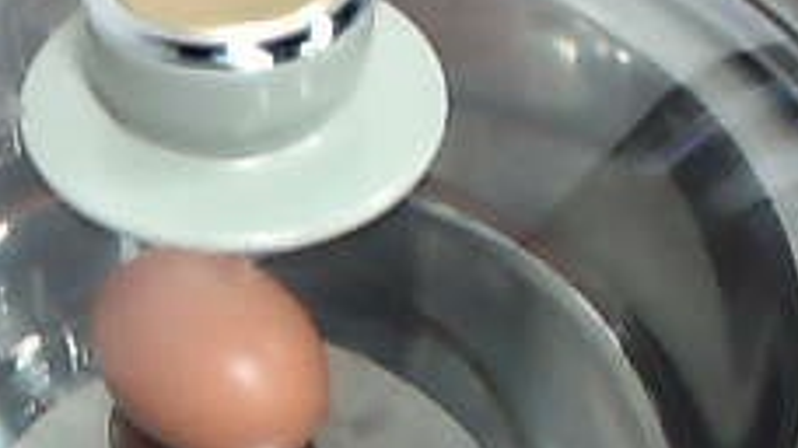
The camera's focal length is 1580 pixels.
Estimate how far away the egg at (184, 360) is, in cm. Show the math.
Physical size ~ 4.2 cm
Edges: (99, 360), (327, 360)
Size in the image = 327 - 99 = 228 px
Depth = focal length * physical size / size in the image = 1580 * 4.2 / 228 = 29.1 cm
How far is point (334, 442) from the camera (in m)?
0.39
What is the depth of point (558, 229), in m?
0.36
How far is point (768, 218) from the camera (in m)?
0.30
